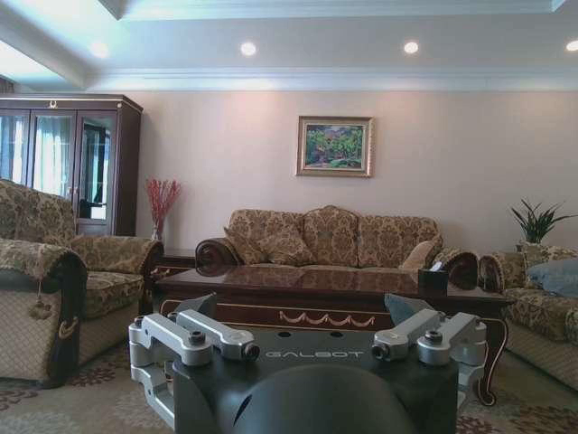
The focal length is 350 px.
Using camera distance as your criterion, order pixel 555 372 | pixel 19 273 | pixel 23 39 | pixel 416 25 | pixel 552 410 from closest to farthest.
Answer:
pixel 19 273, pixel 552 410, pixel 555 372, pixel 416 25, pixel 23 39

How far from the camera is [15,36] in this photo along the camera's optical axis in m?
3.171

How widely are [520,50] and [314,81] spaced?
6.411ft

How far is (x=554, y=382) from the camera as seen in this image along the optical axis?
1920 millimetres

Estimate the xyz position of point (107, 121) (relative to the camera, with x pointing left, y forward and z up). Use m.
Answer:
(1.817, 3.629, 1.006)

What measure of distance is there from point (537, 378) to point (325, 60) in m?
3.200

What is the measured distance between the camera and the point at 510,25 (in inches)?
114.14

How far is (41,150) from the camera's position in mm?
3744

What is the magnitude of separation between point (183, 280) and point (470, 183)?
124.55 inches

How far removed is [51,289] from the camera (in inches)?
62.50

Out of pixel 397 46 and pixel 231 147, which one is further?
pixel 231 147

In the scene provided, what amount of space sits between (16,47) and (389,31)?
3342 millimetres

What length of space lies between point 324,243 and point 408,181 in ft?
3.762

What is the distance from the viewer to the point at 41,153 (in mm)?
3745

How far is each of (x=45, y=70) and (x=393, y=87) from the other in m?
3.632

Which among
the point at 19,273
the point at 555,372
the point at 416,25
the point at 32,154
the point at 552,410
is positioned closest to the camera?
the point at 19,273

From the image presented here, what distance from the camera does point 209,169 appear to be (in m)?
3.932

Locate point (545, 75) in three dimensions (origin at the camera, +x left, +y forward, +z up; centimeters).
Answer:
(-269.7, 361.7, 148.1)

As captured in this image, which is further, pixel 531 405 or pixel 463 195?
pixel 463 195

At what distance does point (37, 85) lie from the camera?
407.7 centimetres

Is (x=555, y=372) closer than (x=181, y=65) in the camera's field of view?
Yes

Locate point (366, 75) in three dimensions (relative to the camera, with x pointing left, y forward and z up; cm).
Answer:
(-87.7, 378.4, 154.1)

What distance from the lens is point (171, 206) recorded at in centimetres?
396.2
